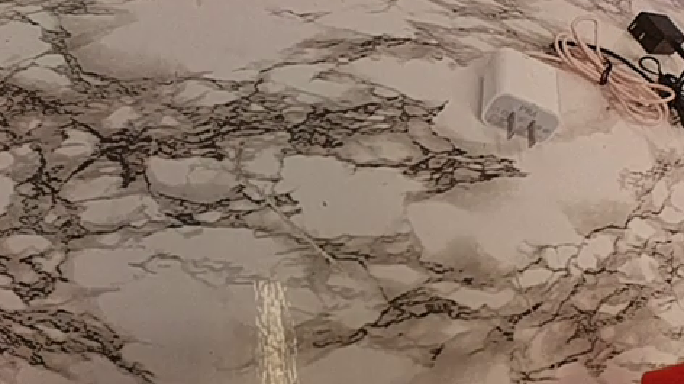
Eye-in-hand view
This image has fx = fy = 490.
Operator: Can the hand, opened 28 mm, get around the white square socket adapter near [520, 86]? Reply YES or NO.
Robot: NO
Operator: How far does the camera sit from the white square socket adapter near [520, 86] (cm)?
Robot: 24.5
